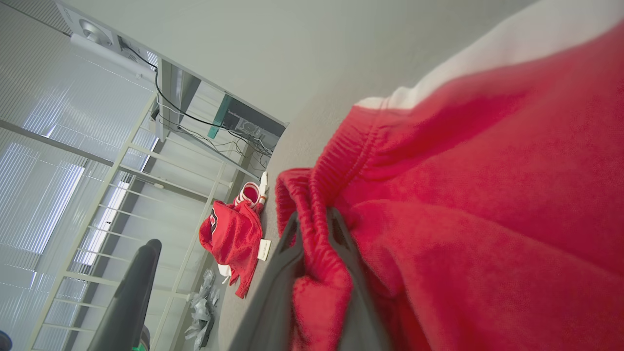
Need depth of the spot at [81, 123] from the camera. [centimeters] 185.7 cm
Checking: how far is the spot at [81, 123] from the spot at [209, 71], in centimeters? 181.2 cm
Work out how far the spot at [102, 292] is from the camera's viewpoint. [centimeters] 192.0 cm
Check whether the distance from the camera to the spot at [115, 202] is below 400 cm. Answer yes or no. yes
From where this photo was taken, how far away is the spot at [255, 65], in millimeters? 756 mm
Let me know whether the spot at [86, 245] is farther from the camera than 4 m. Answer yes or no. no
